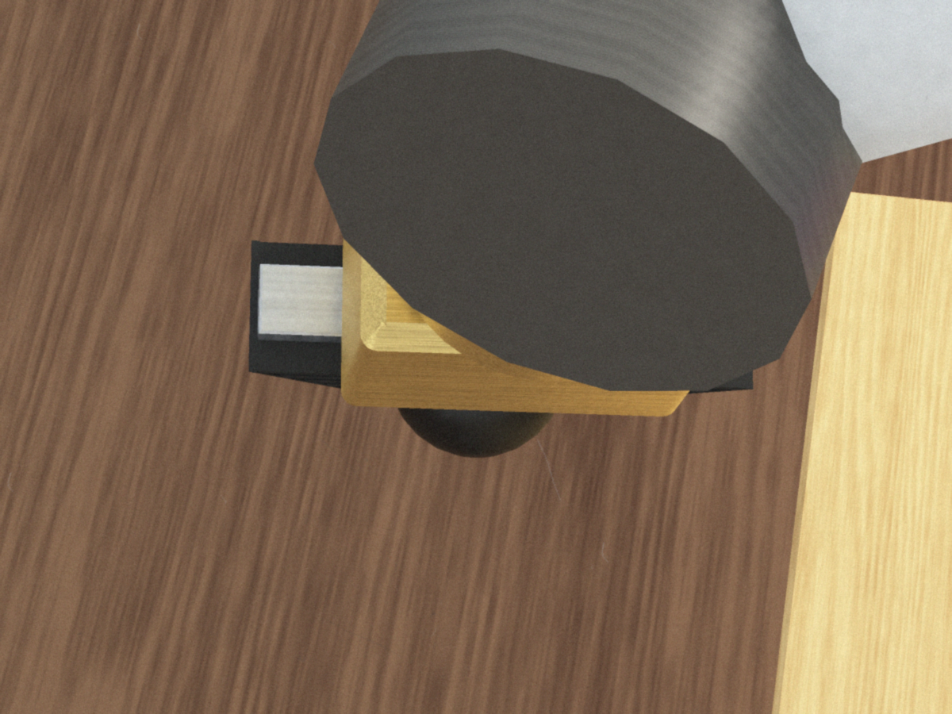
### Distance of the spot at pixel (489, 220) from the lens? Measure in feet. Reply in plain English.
Along the camera's viewing axis, the spot at pixel (489, 220) is 1.6 feet out.

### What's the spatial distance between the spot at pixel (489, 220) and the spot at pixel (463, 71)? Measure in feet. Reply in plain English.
The distance from the spot at pixel (489, 220) to the spot at pixel (463, 71) is 0.1 feet.

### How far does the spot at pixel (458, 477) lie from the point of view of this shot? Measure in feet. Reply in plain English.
The distance between the lens and the spot at pixel (458, 477) is 5.9 feet.

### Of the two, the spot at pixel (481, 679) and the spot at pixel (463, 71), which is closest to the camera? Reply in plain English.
Of the two, the spot at pixel (481, 679) and the spot at pixel (463, 71), the one nearest the camera is the spot at pixel (463, 71).

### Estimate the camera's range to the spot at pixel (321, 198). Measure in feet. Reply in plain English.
The camera sees the spot at pixel (321, 198) at a depth of 6.2 feet.

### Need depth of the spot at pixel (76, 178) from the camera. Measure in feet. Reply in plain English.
The distance from the camera to the spot at pixel (76, 178) comes out to 6.3 feet.

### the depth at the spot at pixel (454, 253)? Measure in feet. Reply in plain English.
From where the picture was taken, the spot at pixel (454, 253) is about 1.7 feet away.

